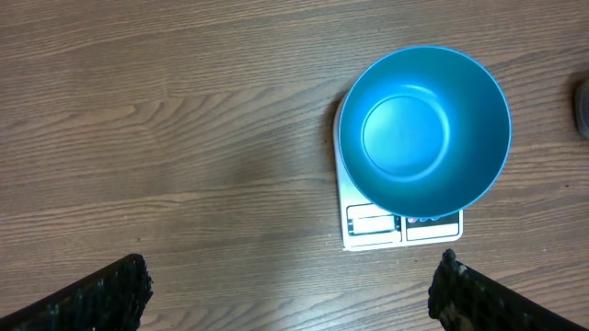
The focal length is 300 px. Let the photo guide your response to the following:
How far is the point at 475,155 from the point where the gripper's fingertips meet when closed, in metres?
0.299

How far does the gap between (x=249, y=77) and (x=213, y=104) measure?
5.8 cm

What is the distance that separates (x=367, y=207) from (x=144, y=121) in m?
0.310

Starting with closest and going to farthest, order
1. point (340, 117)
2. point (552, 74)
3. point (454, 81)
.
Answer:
point (340, 117)
point (454, 81)
point (552, 74)

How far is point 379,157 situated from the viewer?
1.190 feet

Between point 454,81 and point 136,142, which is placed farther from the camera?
point 136,142

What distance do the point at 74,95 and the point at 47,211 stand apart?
0.528 ft

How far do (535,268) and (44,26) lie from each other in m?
0.725

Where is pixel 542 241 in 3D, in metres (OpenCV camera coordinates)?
(0.329, 0.100, 0.395)

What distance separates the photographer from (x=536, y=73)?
1.260ft

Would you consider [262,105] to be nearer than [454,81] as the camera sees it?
No

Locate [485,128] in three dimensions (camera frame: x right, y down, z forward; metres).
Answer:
(0.199, -0.040, 0.311)

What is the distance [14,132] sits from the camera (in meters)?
0.393

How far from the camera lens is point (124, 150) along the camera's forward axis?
1.288 ft

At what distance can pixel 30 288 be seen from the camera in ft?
1.325

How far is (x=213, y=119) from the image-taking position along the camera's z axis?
0.390 meters

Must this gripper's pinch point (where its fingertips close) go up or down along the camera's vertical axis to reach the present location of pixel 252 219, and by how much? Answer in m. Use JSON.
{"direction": "down", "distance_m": 0.036}

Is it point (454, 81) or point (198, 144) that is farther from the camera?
point (198, 144)

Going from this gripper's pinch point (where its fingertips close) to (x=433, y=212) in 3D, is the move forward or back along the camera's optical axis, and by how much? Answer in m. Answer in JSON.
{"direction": "forward", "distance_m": 0.203}

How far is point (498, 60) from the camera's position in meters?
0.384

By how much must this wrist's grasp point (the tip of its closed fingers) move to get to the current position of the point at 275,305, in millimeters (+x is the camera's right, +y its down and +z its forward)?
(-26, 155, 307)

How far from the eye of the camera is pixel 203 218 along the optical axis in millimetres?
396

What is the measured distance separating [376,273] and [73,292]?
386mm

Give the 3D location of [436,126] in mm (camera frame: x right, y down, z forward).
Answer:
(168, -48, 355)

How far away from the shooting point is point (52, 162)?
1.293 feet

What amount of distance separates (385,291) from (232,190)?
9.63 inches

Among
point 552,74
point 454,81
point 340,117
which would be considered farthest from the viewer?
point 552,74
